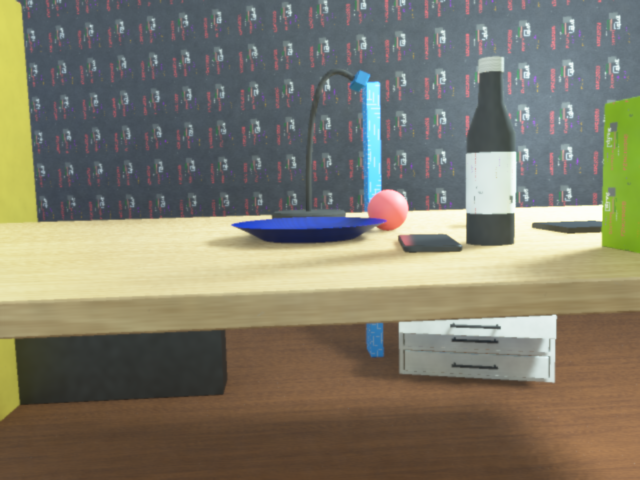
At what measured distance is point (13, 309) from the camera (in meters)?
0.453

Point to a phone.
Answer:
(428, 243)

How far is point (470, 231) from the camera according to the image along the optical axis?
74.1cm

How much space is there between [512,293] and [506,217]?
0.862 ft

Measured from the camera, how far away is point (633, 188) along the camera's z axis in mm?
632

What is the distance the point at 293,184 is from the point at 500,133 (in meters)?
3.602

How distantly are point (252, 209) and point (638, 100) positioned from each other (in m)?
3.851

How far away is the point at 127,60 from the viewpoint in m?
4.494

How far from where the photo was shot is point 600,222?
0.912 m

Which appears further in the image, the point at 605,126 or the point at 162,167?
the point at 162,167

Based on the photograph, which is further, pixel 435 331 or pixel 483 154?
pixel 435 331

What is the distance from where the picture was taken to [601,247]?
68.4 centimetres

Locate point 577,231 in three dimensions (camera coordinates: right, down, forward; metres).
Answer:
(0.372, -0.012, 0.844)

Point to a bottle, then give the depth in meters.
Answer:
[490,163], 0.714 meters

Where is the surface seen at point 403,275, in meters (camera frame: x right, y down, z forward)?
(0.075, 0.032, 0.525)

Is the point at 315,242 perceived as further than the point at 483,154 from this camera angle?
Yes

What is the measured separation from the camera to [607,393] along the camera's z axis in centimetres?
193.6

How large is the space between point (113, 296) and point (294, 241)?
0.366 m

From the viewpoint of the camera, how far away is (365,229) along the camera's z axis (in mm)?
812
